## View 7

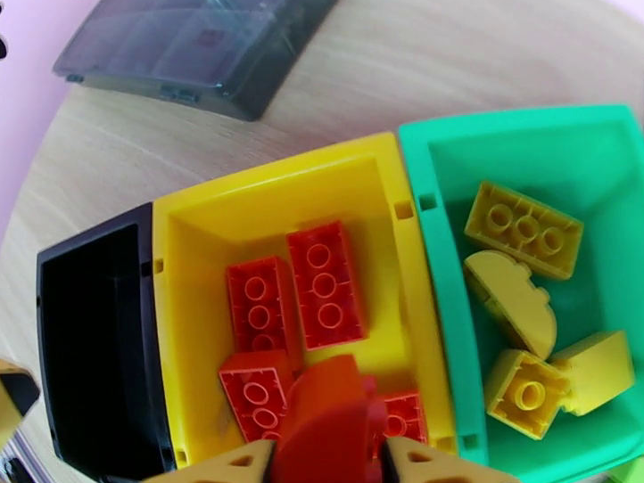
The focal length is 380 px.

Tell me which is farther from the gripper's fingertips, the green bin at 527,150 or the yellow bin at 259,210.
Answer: The green bin.
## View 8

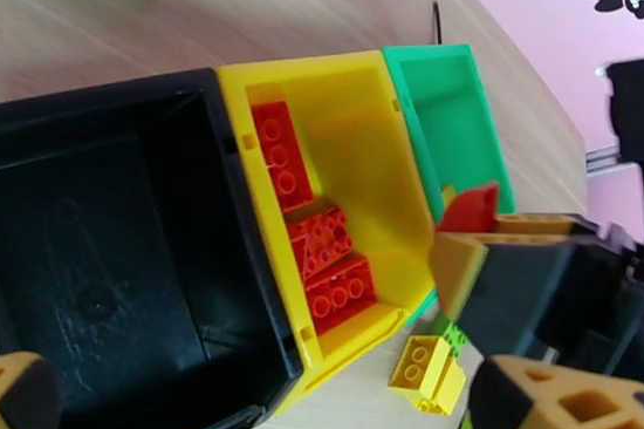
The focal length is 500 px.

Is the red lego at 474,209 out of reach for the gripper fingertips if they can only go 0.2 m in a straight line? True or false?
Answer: False.
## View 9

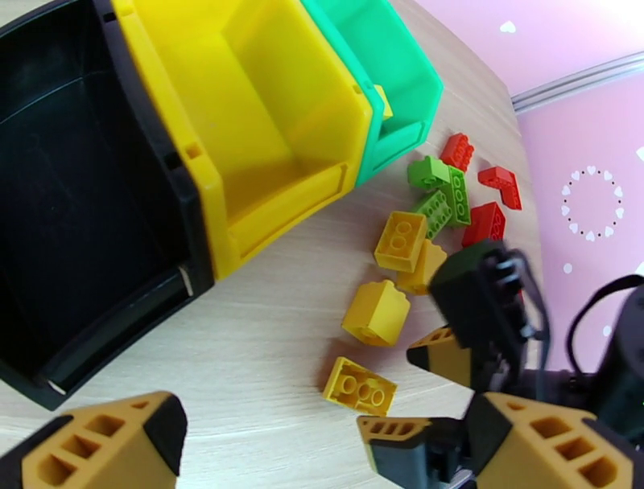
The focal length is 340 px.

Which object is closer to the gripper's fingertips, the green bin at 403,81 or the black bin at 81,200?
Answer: The black bin.
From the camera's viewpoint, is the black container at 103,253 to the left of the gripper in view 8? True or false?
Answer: True.
